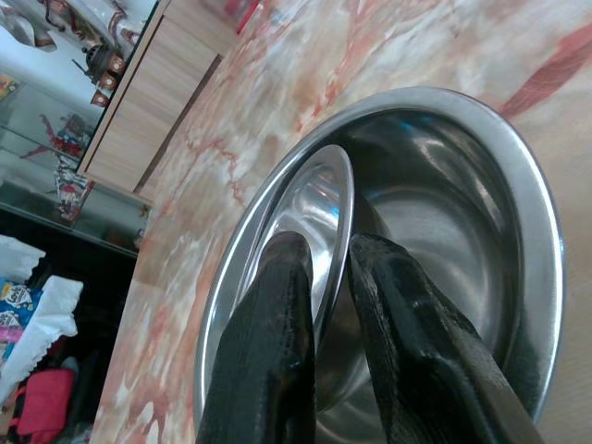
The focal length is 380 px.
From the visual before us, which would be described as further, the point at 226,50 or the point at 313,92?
the point at 226,50

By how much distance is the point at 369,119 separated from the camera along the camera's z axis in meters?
0.17

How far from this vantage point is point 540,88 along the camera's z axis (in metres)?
0.15

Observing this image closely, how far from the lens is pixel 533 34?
0.17 metres

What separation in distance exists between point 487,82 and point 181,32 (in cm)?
96.5

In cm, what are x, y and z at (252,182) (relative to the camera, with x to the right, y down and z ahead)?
(-4.3, -3.5, 37.1)

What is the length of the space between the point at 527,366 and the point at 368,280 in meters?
0.04

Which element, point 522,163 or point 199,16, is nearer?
point 522,163

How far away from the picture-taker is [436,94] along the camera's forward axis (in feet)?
0.45

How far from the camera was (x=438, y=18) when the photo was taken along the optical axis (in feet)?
0.78

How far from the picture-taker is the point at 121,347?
1.673 feet

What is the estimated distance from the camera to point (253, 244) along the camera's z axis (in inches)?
8.79

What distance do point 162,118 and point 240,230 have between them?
1.00 m

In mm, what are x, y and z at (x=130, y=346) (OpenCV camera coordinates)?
(-211, 165, 475)

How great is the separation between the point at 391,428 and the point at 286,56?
0.47m

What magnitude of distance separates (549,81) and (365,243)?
124mm

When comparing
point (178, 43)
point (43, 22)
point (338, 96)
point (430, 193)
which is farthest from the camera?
point (43, 22)

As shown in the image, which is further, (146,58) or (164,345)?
(146,58)

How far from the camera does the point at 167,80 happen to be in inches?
40.98

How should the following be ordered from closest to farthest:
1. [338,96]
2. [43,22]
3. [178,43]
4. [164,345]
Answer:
[338,96]
[164,345]
[178,43]
[43,22]

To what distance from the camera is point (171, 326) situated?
15.12 inches

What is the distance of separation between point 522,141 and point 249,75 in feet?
1.77

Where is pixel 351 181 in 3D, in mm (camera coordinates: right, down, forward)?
(20, -13, 131)
